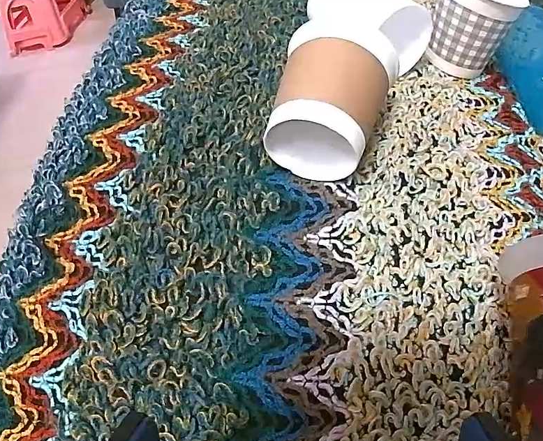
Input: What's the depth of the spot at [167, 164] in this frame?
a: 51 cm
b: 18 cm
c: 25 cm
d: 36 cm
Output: c
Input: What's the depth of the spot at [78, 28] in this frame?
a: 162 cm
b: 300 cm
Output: a
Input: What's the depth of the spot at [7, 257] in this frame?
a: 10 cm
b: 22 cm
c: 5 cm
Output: b
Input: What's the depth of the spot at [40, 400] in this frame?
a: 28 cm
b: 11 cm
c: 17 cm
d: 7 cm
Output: c
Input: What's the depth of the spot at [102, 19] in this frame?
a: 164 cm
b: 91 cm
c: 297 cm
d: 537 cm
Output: a
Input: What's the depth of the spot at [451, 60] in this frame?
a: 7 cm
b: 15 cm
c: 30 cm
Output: c
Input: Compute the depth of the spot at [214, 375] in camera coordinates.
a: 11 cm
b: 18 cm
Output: b
